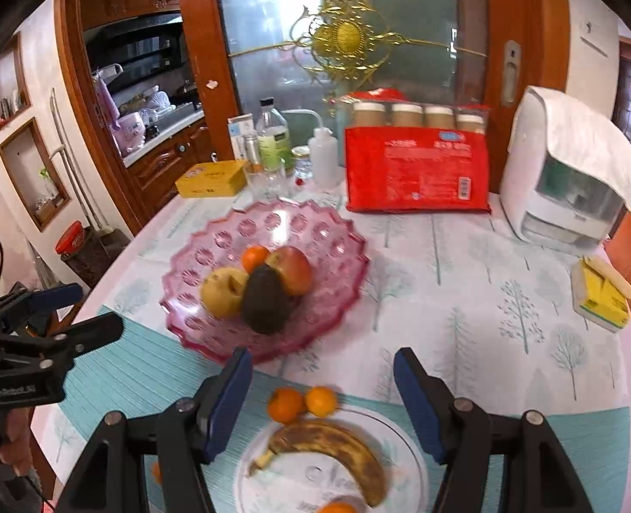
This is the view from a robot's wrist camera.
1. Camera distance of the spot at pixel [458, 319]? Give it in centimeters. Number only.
31.2
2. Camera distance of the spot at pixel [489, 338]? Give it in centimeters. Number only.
28.4
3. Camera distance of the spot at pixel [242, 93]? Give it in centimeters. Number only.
59.0
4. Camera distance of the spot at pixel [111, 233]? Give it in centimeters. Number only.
120.5
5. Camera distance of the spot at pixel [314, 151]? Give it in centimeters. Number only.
52.2
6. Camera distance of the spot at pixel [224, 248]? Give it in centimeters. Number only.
40.8
